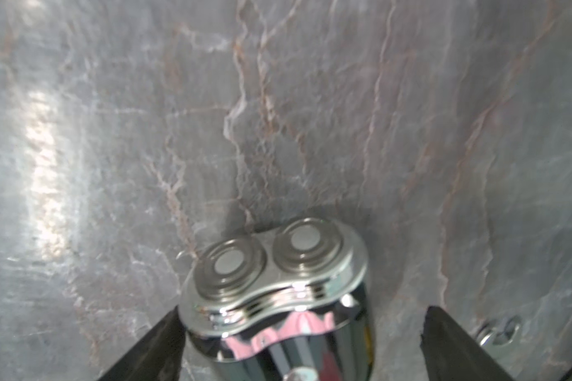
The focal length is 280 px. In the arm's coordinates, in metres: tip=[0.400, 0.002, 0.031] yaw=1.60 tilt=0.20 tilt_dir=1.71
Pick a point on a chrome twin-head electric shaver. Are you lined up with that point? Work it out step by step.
Chrome twin-head electric shaver: pixel (277, 317)
Going straight down, the gripper lands at: (301, 327)
Offset right in the picture ≈ -0.008 m
Offset up in the picture ≈ 0.021 m
Picture right, in the arm's axes = (cos(yaw), sin(yaw)) = (cos(1.60), sin(1.60)) = (-0.029, 1.000)
Picture up, in the arm's axes = (-sin(yaw), cos(yaw)) = (-1.000, -0.029)
Move = offset right * picture right + offset up * picture up = -0.008 * (-0.029, 1.000) + 0.021 * (-1.000, -0.029) = (-0.021, -0.009) m
Goal = tip + move = (0.400, 0.002) + (-0.021, -0.009) = (0.379, -0.007) m
Length of the move = sqrt((-0.021)^2 + (-0.009)^2) = 0.023 m
Lined up (within 0.02 m)? 0.023 >= 0.02, so no
